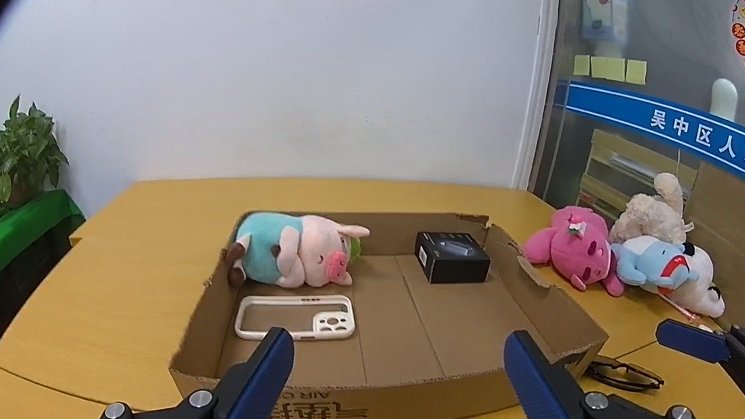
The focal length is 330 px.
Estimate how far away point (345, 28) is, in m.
0.78
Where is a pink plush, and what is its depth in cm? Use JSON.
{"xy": [575, 244], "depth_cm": 54.9}
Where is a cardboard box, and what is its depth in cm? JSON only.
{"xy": [421, 357], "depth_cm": 37.5}
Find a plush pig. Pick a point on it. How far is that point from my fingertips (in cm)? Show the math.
Where the fingertips would meet: at (396, 325), depth ≈ 13.1 cm
Plush pig: at (287, 251), depth ≈ 41.0 cm
Forward = object depth - fingertip depth = 41.0 - 13.1 = 27.9 cm
Right of the fingertips ≈ -14.0 cm
Down from the fingertips ≈ -1.9 cm
Total distance = sqrt(forward^2 + right^2 + down^2) = sqrt(27.9^2 + (-14.0)^2 + (-1.9)^2) = 31.3 cm
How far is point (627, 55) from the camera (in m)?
0.70
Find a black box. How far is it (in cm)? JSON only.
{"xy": [450, 258], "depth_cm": 50.4}
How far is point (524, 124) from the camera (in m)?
1.05
